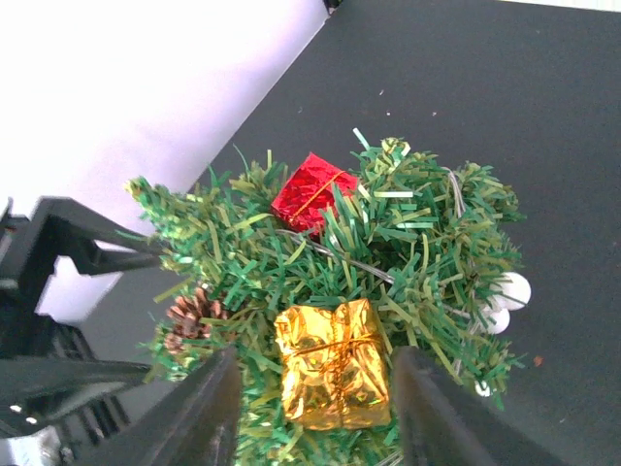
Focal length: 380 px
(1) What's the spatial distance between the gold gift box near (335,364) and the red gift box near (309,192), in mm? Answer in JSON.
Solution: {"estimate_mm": 79}
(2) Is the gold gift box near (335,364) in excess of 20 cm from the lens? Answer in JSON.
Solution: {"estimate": false}
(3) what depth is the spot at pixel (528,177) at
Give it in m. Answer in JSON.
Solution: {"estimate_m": 0.376}
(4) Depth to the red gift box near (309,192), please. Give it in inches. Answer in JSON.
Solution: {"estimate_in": 6.6}
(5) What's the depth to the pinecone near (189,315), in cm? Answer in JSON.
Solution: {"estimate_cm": 16.0}
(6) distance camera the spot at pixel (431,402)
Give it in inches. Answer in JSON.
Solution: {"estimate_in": 2.6}
